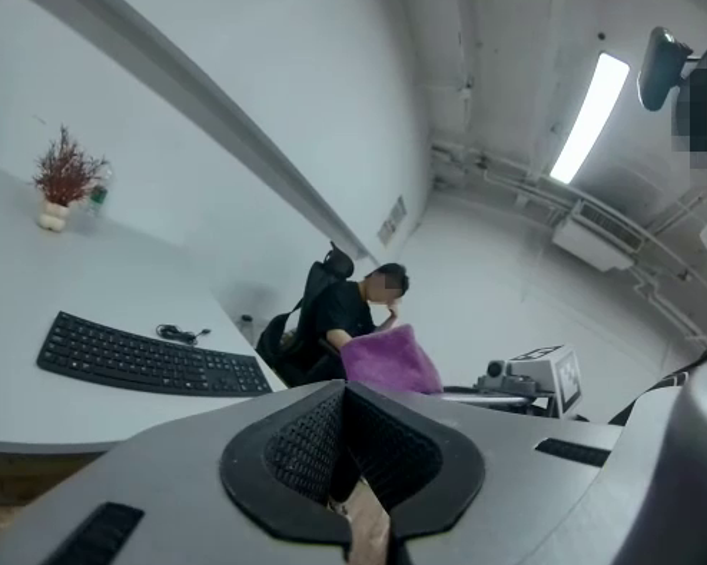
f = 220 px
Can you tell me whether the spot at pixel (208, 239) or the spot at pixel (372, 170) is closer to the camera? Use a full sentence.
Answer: The spot at pixel (208, 239) and the spot at pixel (372, 170) differ in depth, and the closer of them is the spot at pixel (208, 239).
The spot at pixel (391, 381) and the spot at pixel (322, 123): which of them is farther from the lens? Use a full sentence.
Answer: Of the pair the spot at pixel (391, 381) and the spot at pixel (322, 123), the one farther out is the spot at pixel (322, 123).
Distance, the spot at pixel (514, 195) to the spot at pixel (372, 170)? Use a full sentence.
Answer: The distance from the spot at pixel (514, 195) to the spot at pixel (372, 170) is 2.17 meters.
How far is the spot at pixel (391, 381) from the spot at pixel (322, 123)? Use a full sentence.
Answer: The Euclidean distance from the spot at pixel (391, 381) to the spot at pixel (322, 123) measures 1.41 meters.
